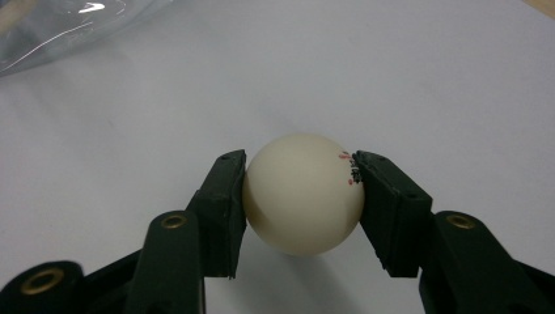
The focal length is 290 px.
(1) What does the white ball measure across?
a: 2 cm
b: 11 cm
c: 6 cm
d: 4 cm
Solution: d
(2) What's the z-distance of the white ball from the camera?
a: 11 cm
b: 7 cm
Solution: b
